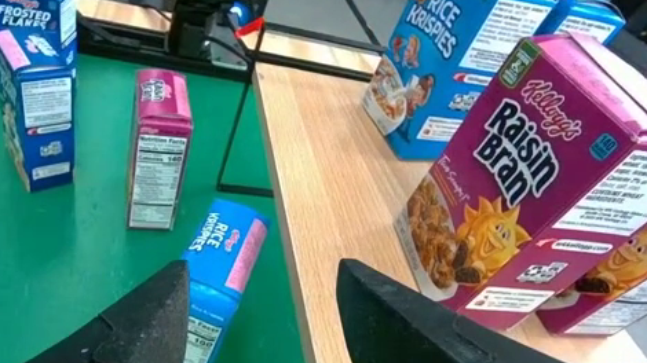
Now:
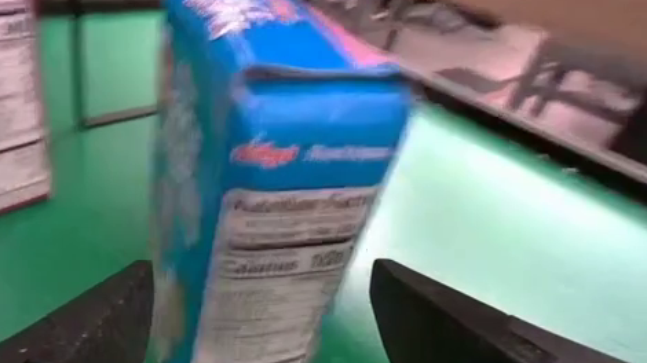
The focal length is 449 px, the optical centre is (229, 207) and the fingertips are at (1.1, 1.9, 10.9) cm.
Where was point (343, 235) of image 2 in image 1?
[212, 339]
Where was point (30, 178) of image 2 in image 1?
[161, 219]
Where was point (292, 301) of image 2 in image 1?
[191, 352]
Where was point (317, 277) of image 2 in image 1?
[200, 347]
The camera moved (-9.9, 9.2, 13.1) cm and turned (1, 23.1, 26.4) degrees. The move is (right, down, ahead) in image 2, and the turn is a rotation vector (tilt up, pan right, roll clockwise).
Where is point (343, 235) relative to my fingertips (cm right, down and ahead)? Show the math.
In image 1: (212, 339)
Lens distortion: small
Corrected for the turn = (212, 339) rotated by (-1, -23.1, -26.4) degrees = (95, 394)
Disparity in x = 95 - 343 = -248 px
Pixels from centre = 95 - 229 = -134 px
Depth = (focal length * move right - pixels from centre * move ahead) / disparity = (449 * (-9.9) - (-134) * 13.1) / (-248) = (-4445.1 - (-1755.4)) / (-248) = -2689.7 / (-248) = 10.8 cm
Right of the camera = (x - centre x) * depth / focal length = (343 - 229) * 10.8 / 449 = 2.7 cm
Down from the camera = (y - centre y) * depth / focal length = (235 - 207) * 10.8 / 449 = 0.7 cm
Offset = (right, down, depth) - fingertips = (2.7, 0.7, 10.8) - (1.1, 1.9, 10.9) = (1.6, -1.2, -0.1) cm
Would the fingertips close on that exact spot? maybe
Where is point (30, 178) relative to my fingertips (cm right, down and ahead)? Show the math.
In image 1: (161, 219)
Lens distortion: small
Corrected for the turn = (161, 219) rotated by (-1, -23.1, -26.4) degrees = (-24, 308)
Disparity in y = 308 - 178 = 130 px
Pixels from centre = 308 - 207 = 101 px
Depth = (focal length * move down - pixels from centre * move ahead) / disparity = (449 * 9.2 - 101 * 13.1) / 130 = (4130.8 - 1323.1) / 130 = 2807.7 / 130 = 21.6 cm
Right of the camera = (x - centre x) * depth / focal length = (30 - 229) * 21.6 / 449 = -9.6 cm
Down from the camera = (y - centre y) * depth / focal length = (178 - 207) * 21.6 / 449 = -1.4 cm
Offset = (right, down, depth) - fingertips = (-9.6, -1.4, 21.6) - (1.1, 1.9, 10.9) = (-10.7, -3.3, 10.7) cm
Would the fingertips close on that exact spot? no
